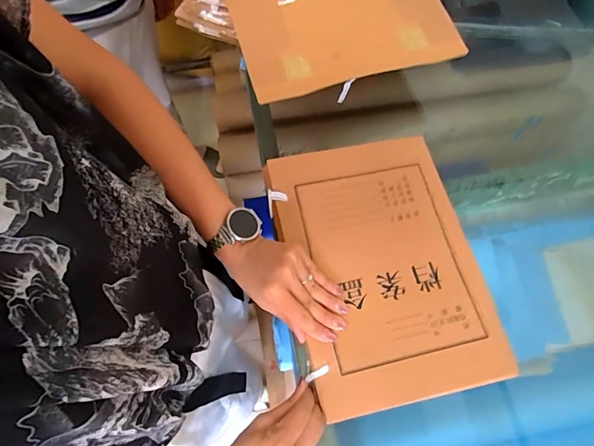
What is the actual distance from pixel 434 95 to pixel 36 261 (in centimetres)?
91.3

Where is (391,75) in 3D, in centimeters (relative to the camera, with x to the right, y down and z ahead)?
(20.6, -32.0, 83.9)

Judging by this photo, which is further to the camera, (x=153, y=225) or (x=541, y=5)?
(x=541, y=5)

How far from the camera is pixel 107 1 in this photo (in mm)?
688

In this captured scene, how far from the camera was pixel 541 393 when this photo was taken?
60.9cm

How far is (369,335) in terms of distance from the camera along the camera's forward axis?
430 millimetres

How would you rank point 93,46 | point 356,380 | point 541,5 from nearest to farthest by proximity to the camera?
point 93,46, point 356,380, point 541,5

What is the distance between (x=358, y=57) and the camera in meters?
0.507

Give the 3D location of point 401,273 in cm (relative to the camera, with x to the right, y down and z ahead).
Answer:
(12.3, 6.0, 45.6)

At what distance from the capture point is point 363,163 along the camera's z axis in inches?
19.25

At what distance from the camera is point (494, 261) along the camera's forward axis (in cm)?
71.1

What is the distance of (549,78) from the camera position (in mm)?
859

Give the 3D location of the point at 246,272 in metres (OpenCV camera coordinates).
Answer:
(-0.055, 0.053, 0.418)

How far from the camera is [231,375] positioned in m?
0.608

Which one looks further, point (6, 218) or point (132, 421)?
point (132, 421)

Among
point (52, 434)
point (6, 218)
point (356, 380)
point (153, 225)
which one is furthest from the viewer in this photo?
point (356, 380)

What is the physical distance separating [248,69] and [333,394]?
416mm

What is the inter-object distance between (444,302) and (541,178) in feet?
0.901

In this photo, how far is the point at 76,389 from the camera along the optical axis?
8.39 inches

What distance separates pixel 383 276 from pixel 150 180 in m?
0.278

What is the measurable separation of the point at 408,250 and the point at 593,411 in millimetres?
422

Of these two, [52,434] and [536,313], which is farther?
[536,313]

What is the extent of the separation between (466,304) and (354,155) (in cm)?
22.1
